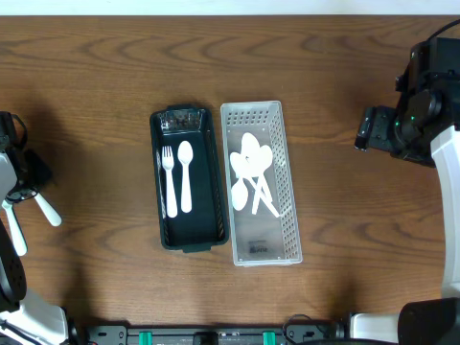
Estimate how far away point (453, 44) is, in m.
0.528
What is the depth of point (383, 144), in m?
0.646
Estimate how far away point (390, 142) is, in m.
0.641
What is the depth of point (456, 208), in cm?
44.5
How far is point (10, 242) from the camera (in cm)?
51.0
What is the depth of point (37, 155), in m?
0.854
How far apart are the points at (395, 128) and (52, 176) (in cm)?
61.8
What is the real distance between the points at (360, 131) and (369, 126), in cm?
1.6
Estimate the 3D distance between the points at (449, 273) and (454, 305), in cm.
5.4
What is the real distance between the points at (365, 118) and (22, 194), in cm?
62.6
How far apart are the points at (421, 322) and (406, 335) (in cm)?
3.6
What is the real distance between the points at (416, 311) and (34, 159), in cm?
68.5
